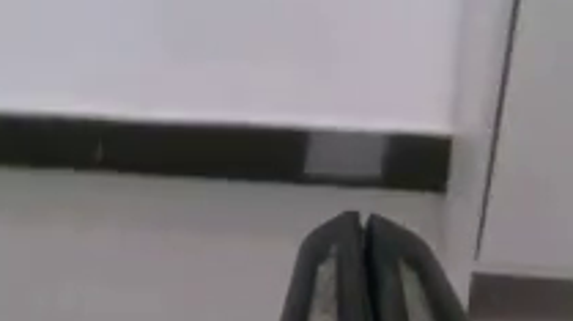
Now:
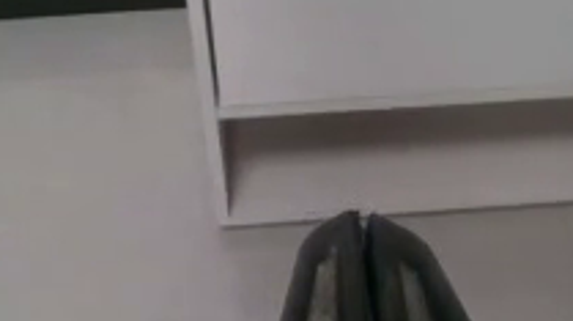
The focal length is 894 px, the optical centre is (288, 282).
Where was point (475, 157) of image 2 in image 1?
out of view
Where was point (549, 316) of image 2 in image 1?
out of view
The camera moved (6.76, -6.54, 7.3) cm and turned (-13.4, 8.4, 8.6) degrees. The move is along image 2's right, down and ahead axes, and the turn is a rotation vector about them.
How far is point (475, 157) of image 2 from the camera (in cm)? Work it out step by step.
Match in image 1: out of view, so can't triangulate
Depth by eye ≈ 63.4 cm
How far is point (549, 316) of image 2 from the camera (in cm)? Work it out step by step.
Match in image 1: out of view, so can't triangulate
Depth by eye ≈ 59.7 cm
